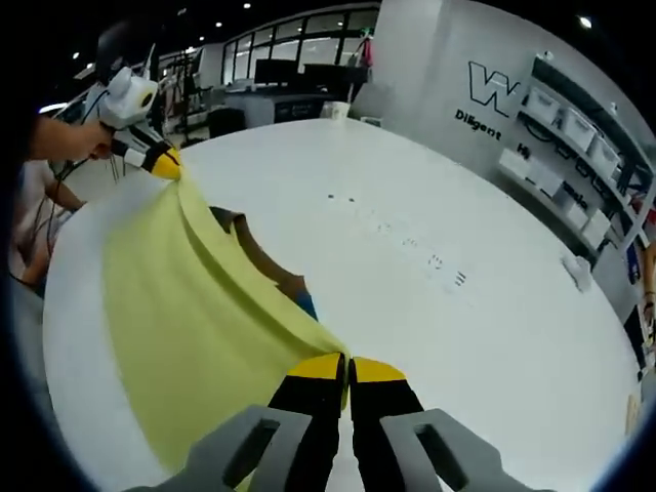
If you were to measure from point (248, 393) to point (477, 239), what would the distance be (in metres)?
0.398

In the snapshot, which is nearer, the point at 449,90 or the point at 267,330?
the point at 267,330

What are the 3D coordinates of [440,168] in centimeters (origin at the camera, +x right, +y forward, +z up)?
(29.7, 55.8, 26.0)

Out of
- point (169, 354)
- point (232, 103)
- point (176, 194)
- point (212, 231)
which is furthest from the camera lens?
point (232, 103)

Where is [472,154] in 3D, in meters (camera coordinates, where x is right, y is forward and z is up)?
(1.389, 1.795, 1.073)

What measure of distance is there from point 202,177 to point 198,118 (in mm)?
4146

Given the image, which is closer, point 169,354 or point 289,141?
point 169,354

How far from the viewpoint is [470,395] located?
0.499 ft

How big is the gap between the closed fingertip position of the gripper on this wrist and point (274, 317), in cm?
6.4

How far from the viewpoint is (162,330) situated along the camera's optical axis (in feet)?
0.455

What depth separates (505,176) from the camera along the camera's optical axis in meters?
1.639

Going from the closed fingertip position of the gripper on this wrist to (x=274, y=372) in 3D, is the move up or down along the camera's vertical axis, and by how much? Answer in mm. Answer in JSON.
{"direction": "down", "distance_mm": 28}

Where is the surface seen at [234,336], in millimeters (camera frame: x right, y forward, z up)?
(-83, 148, -63)

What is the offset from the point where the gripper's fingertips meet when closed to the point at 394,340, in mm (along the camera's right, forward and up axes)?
(39, 60, -24)

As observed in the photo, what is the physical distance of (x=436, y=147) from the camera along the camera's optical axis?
2024 mm

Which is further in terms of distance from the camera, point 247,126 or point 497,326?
point 247,126

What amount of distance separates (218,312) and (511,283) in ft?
1.311

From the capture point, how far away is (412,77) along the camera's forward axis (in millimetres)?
1529

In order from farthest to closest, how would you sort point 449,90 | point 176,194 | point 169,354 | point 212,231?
1. point 449,90
2. point 176,194
3. point 212,231
4. point 169,354

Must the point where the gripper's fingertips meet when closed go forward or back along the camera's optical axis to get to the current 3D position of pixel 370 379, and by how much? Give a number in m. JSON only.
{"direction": "back", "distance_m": 0.046}

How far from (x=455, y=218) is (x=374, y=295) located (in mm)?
258

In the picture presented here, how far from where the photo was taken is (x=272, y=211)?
28.9cm

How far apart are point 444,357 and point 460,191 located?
440 millimetres

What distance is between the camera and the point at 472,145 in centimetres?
174.3

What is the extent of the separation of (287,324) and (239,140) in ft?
1.821

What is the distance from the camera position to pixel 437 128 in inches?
74.68

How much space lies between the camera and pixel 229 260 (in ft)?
0.591
